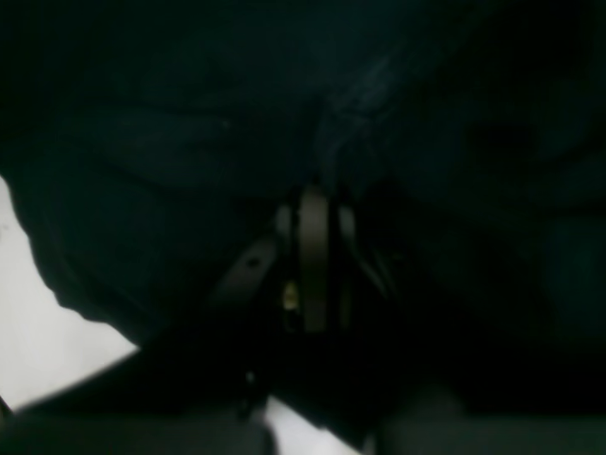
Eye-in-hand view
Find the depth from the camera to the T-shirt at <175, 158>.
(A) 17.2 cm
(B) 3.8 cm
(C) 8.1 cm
(A)
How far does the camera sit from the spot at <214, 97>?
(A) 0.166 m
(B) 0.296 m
(A)
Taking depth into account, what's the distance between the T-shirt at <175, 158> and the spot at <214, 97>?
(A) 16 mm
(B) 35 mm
(B)
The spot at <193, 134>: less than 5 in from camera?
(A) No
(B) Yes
(A)
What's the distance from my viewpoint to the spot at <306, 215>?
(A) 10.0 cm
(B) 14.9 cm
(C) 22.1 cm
(A)
